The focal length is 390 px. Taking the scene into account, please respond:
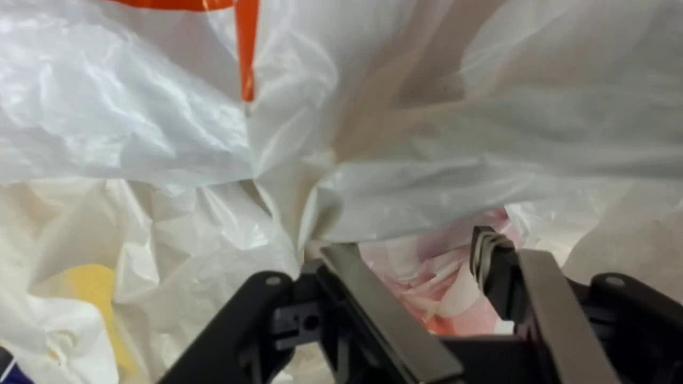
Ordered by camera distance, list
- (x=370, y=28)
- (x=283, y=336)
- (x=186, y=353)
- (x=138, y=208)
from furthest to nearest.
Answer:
(x=138, y=208) > (x=370, y=28) > (x=283, y=336) > (x=186, y=353)

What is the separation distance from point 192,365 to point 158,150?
4.21 inches

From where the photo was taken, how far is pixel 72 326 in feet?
0.60

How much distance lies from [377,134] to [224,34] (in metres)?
0.07

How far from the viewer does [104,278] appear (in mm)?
193

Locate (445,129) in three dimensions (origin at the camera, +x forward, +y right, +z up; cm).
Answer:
(15.1, 3.9, 2.5)

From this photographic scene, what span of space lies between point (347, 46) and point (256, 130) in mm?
47

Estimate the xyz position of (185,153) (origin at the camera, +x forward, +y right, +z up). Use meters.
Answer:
(0.163, -0.066, 0.017)

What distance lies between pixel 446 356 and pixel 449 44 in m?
0.12

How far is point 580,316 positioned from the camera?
95 mm

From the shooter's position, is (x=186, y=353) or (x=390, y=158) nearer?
(x=186, y=353)

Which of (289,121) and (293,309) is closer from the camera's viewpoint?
(293,309)

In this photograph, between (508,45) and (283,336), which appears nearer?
(283,336)

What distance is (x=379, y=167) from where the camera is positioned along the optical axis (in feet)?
0.48

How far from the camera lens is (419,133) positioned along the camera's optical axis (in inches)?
5.93

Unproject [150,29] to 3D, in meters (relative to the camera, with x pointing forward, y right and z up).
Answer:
(0.138, -0.068, 0.058)

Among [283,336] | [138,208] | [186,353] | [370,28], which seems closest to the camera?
[186,353]

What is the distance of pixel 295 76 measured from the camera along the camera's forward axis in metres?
0.15

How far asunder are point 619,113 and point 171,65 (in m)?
0.17

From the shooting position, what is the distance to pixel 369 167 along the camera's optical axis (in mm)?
146

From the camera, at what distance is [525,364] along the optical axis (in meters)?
0.09

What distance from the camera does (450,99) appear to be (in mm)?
160

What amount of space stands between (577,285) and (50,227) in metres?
0.22
